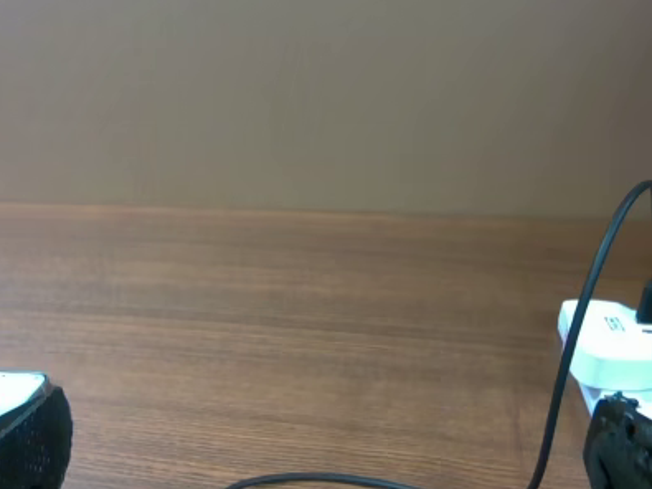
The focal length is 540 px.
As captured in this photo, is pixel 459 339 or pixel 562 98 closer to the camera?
pixel 459 339

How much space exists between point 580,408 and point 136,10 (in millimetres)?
569

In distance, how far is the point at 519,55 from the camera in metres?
0.555

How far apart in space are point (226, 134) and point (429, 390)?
39.4 centimetres

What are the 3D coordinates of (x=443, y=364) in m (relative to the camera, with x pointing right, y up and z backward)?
(0.087, -0.089, -0.400)

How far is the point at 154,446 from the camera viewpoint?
336 mm

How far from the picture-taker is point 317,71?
58.6 cm

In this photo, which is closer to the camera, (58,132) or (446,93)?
(446,93)

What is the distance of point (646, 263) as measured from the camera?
52.8 centimetres

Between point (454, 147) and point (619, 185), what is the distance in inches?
7.66

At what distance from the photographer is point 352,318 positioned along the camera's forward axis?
45.6 centimetres

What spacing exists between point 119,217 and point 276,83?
25.1 cm

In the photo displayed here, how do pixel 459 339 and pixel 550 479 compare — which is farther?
pixel 459 339

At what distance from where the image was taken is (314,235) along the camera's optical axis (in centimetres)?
59.8

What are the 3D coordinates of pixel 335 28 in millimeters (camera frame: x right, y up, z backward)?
(11, 230, -563)

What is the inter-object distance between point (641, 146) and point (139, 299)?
0.550 metres

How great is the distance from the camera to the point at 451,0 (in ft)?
1.765

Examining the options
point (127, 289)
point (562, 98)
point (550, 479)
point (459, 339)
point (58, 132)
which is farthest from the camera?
point (58, 132)

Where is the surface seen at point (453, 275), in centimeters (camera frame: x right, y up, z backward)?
(12.2, -2.9, -51.5)

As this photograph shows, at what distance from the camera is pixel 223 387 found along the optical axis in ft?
1.252

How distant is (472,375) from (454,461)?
80mm

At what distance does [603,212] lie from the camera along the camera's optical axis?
62.3 cm

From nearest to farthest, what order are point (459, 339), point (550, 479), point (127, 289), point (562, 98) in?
1. point (550, 479)
2. point (459, 339)
3. point (127, 289)
4. point (562, 98)
